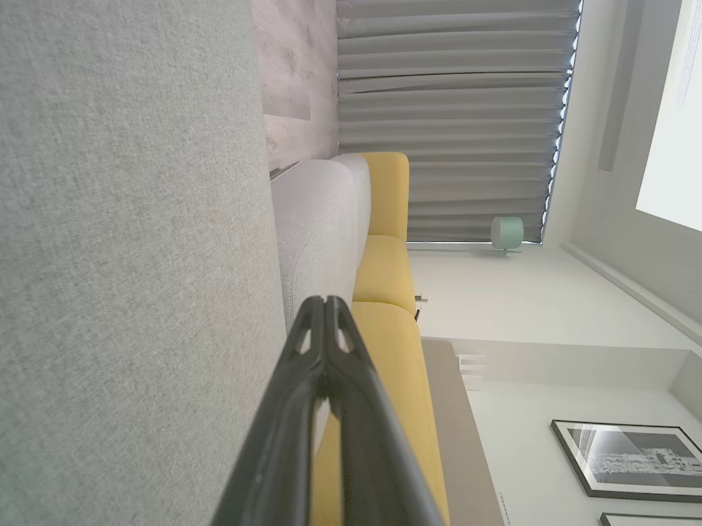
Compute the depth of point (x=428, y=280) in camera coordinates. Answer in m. 2.89
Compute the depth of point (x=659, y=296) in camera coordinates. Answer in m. 2.50
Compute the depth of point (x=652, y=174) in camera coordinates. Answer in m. 2.61
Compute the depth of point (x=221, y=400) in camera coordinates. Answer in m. 0.22
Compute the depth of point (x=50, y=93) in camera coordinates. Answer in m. 0.10
